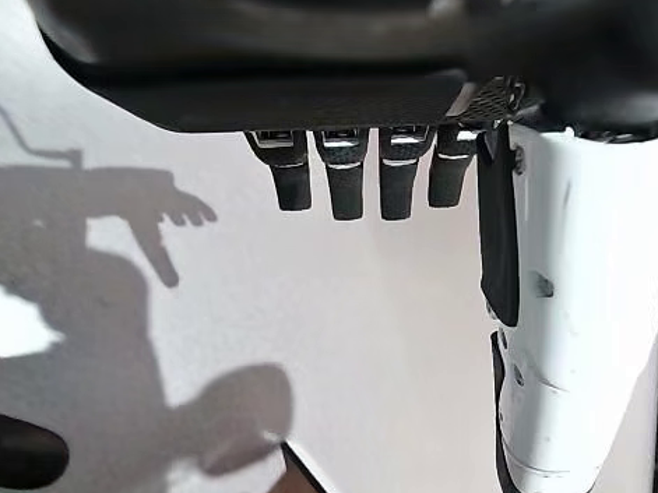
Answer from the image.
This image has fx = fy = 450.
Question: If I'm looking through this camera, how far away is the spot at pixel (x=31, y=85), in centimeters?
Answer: around 57.2 centimeters

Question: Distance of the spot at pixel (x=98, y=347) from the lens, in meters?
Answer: around 0.589 meters

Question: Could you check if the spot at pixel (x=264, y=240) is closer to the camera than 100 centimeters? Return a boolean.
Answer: true

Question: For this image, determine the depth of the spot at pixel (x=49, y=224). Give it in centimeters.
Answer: around 57.2 centimeters

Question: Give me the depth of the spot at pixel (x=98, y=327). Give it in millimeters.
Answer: around 591 millimeters

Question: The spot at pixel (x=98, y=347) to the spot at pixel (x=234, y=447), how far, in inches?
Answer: around 9.2 inches

